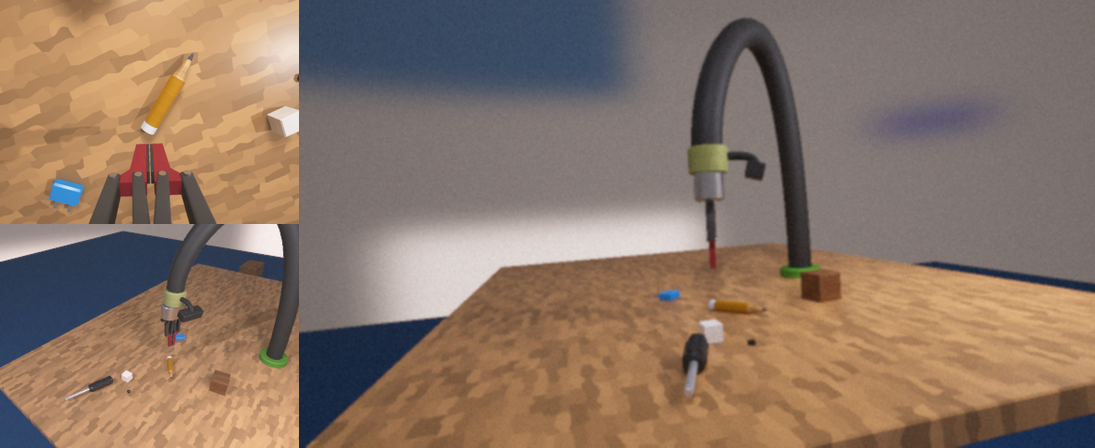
Question: From the camera's point of view, is the plug at <66, 193> more than 40cm away?
a: No
b: Yes
Answer: a: No

Question: Tell me if the block at <284, 121> is nearer to the camera than 10cm.
a: No
b: Yes
Answer: a: No

Question: How much distance separates the camera from pixel <144, 8>?
a: 6.0cm
b: 18.9cm
c: 33.4cm
d: 10.7cm
Answer: b: 18.9cm

Question: Is the separation between the marker at <166, 98> and the camera under 30cm?
a: No
b: Yes
Answer: b: Yes

Question: Is pixel <31, 212> nearer than 40cm to the camera or not?
a: Yes
b: No
Answer: a: Yes

